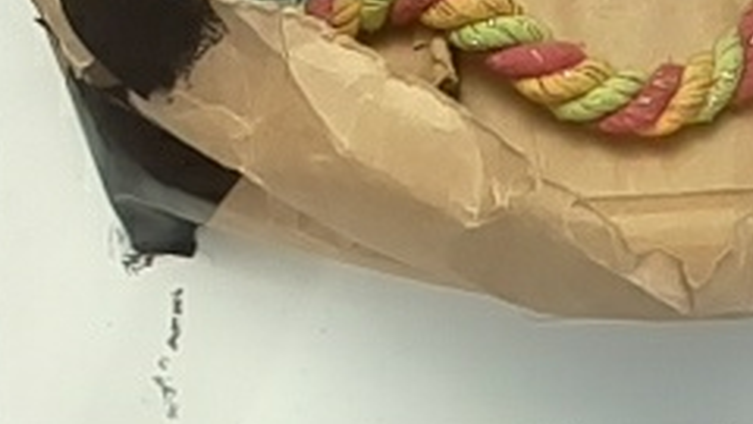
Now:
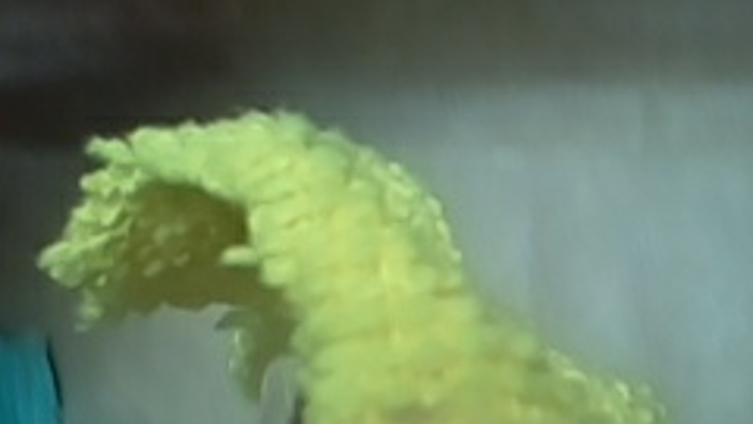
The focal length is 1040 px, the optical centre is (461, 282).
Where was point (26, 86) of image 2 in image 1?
out of view
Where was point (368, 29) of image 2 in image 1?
out of view
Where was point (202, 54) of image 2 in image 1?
out of view
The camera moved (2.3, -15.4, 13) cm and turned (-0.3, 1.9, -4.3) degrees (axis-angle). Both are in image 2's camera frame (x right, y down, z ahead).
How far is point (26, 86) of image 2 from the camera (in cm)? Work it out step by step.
Same point in image 1: out of view, so can't triangulate
Depth ≈ 17.3 cm
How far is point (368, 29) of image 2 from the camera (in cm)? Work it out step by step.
Same point in image 1: out of view, so can't triangulate
Depth ≈ 17.0 cm
